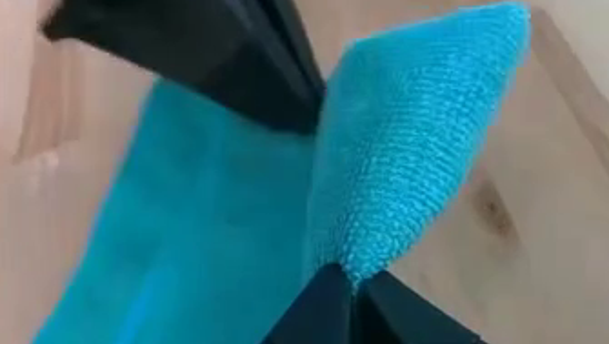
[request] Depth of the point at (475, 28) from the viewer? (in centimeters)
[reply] 12.7 centimeters
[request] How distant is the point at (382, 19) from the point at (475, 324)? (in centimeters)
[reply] 12.1 centimeters
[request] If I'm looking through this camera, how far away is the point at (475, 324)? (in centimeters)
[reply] 16.6 centimeters
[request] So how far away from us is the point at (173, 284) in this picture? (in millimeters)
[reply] 193 millimeters
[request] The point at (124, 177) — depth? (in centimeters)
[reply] 22.1 centimeters
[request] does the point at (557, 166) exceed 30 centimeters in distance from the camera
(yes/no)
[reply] No
